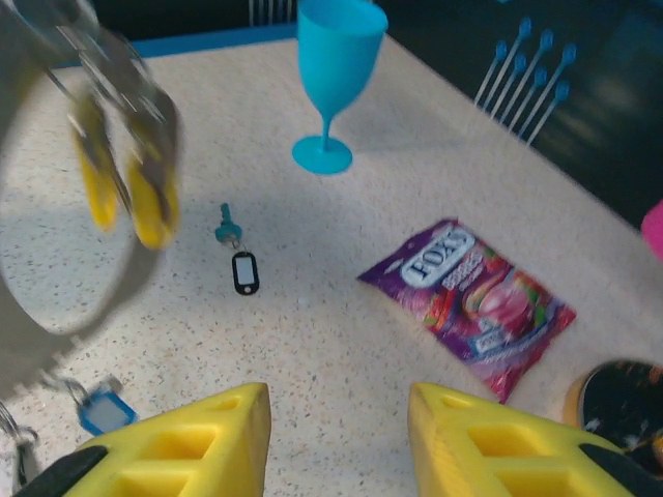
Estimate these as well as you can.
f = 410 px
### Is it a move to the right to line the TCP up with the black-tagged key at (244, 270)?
No.

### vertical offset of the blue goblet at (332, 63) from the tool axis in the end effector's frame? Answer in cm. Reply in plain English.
The up/down move of the end effector in its own frame that lines it up with the blue goblet at (332, 63) is 6 cm up.

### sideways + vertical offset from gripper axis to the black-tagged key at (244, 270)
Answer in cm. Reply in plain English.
The alignment correction needed for the black-tagged key at (244, 270) in gripper coordinates is 8 cm to the left and 11 cm down.

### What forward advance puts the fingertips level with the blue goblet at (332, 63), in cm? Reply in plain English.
Depth-wise, along the approach, the blue goblet at (332, 63) lies in front of the fingers by 34 cm.

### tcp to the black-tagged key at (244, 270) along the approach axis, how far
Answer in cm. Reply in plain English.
The gripper's remaining advance to be level with the black-tagged key at (244, 270) is 26 cm.

